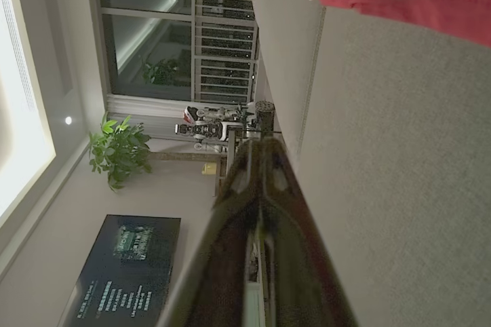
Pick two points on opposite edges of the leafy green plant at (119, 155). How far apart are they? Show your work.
Real size ≈ 76.4 cm
Edge pixels: (118, 123), (121, 187)
Size in the image = sqrt((121 - 118)^2 + (187 - 123)^2) = 64 px
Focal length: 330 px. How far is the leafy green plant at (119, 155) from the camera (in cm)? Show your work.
Distance from the camera = focal length * real size / size in the image = 330 * 76.4 / 64 = 393.9 cm
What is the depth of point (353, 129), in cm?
29.8
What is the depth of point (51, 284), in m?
2.73
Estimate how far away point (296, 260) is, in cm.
6.5
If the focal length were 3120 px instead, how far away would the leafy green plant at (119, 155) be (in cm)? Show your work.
Distance from the camera = focal length * real size / size in the image = 3120 * 76.4 / 64 = 3724.5 cm
